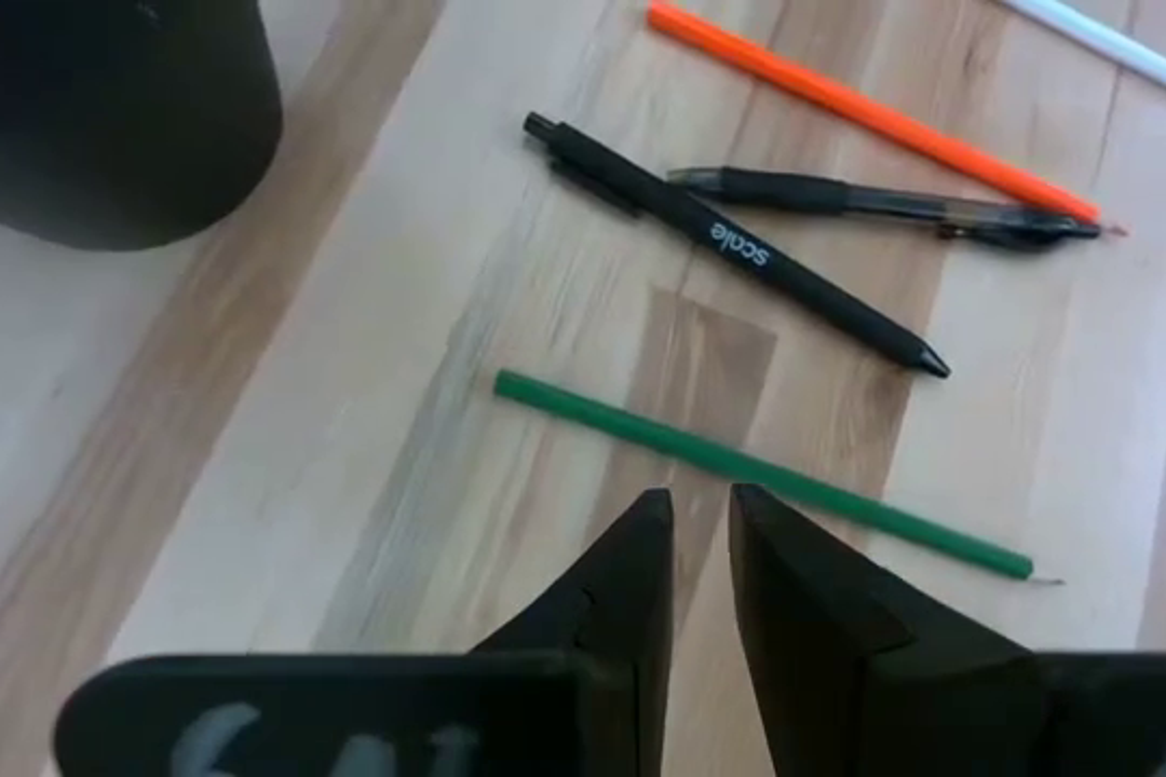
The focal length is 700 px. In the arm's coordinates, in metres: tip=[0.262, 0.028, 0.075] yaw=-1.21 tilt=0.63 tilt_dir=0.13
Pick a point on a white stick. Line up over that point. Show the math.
White stick: at (1123, 50)
Going straight down, the gripper lands at: (621, 546)
Offset right in the picture ≈ 0.179 m
Offset up in the picture ≈ 0.173 m
Picture right, in the arm's axes = (cos(yaw), sin(yaw)) = (cos(-1.21), sin(-1.21)) = (0.353, -0.936)
Picture up, in the arm's axes = (-sin(yaw), cos(yaw)) = (0.936, 0.353)
Move = offset right × picture right + offset up × picture up = 0.179 × (0.353, -0.936) + 0.173 × (0.936, 0.353) = (0.225, -0.106) m
Goal = tip + move = (0.262, 0.028) + (0.225, -0.106) = (0.487, -0.078) m
Length of the move = √(0.225² + (-0.106)²) = 0.249 m
Lined up before moving (within 0.02 m)? 0.249 ≥ 0.02, so no
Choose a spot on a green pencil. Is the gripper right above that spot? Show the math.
Green pencil: at (523, 389)
Going straight down, the gripper lands at: (621, 546)
Offset right in the picture ≈ -0.029 m
Offset up in the picture ≈ 0.042 m
Picture right, in the arm's axes = (cos(yaw), sin(yaw)) = (cos(-1.21), sin(-1.21)) = (0.353, -0.936)
Picture up, in the arm's axes = (-sin(yaw), cos(yaw)) = (0.936, 0.353)
Move = offset right × picture right + offset up × picture up = -0.029 × (0.353, -0.936) + 0.042 × (0.936, 0.353) = (0.029, 0.042) m
Goal = tip + move = (0.262, 0.028) + (0.029, 0.042) = (0.291, 0.070) m
Length of the move = √(0.029² + 0.042²) = 0.051 m
Lined up (within 0.02 m)? 0.051 ≥ 0.02, so no
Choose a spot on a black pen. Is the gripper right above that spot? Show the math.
Black pen: at (590, 162)
Going straight down, the gripper lands at: (621, 546)
Offset right in the picture ≈ -0.012 m
Offset up in the picture ≈ 0.109 m
Picture right, in the arm's axes = (cos(yaw), sin(yaw)) = (cos(-1.21), sin(-1.21)) = (0.353, -0.936)
Picture up, in the arm's axes = (-sin(yaw), cos(yaw)) = (0.936, 0.353)
Move = offset right × picture right + offset up × picture up = -0.012 × (0.353, -0.936) + 0.109 × (0.936, 0.353) = (0.098, 0.050) m
Goal = tip + move = (0.262, 0.028) + (0.098, 0.050) = (0.360, 0.078) m
Length of the move = √(0.098² + 0.050²) = 0.110 m
Lined up (within 0.02 m)? 0.110 ≥ 0.02, so no
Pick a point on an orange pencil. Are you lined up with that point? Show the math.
Orange pencil: at (752, 57)
Going straight down, the gripper lands at: (621, 546)
Offset right in the picture ≈ 0.040 m
Offset up in the picture ≈ 0.154 m
Picture right, in the arm's axes = (cos(yaw), sin(yaw)) = (cos(-1.21), sin(-1.21)) = (0.353, -0.936)
Picture up, in the arm's axes = (-sin(yaw), cos(yaw)) = (0.936, 0.353)
Move = offset right × picture right + offset up × picture up = 0.040 × (0.353, -0.936) + 0.154 × (0.936, 0.353) = (0.158, 0.017) m
Goal = tip + move = (0.262, 0.028) + (0.158, 0.017) = (0.420, 0.045) m
Length of the move = √(0.158² + 0.017²) = 0.159 m
Lined up (within 0.02 m)? 0.159 ≥ 0.02, so no
